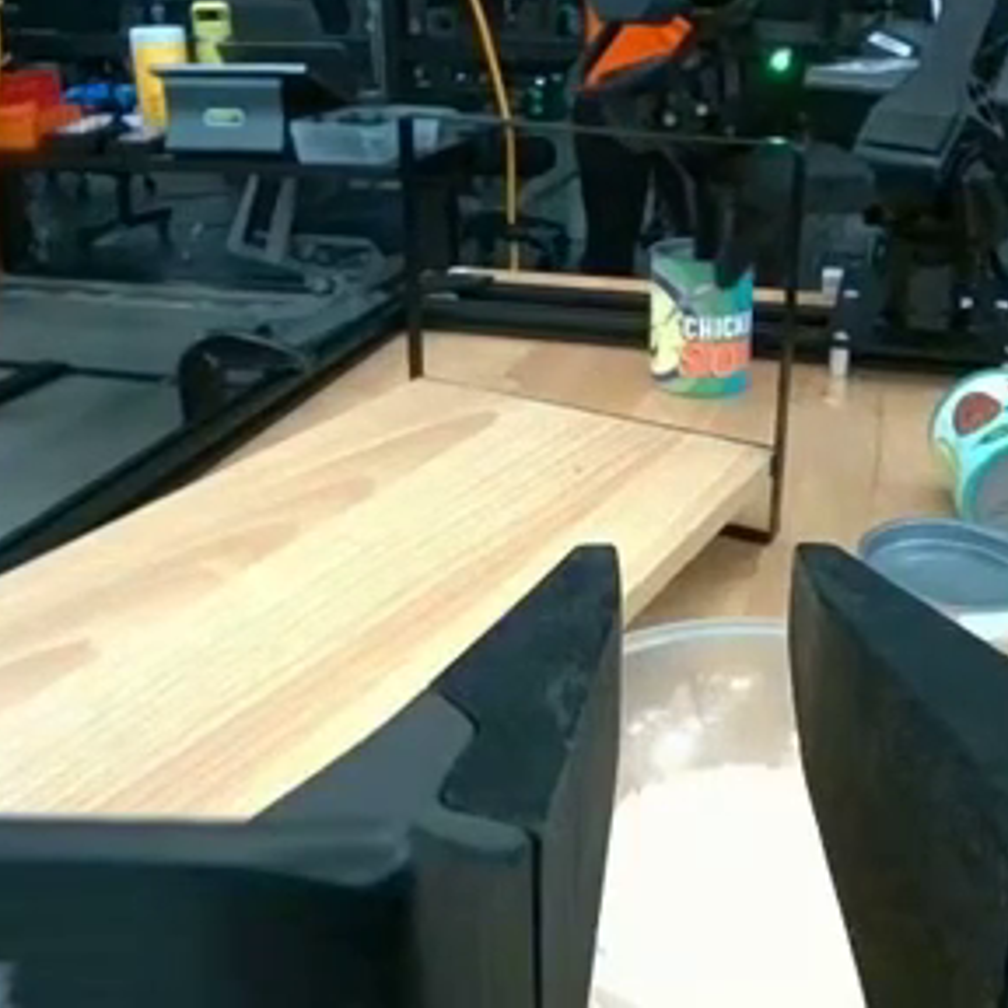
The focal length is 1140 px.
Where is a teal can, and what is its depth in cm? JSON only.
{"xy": [698, 309], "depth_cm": 66.1}
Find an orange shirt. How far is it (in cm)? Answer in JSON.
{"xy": [642, 43], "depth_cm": 59.2}
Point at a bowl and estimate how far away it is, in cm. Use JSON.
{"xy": [719, 915], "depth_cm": 29.5}
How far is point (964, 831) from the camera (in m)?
0.066
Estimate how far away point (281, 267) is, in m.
3.319
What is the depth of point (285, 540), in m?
0.422
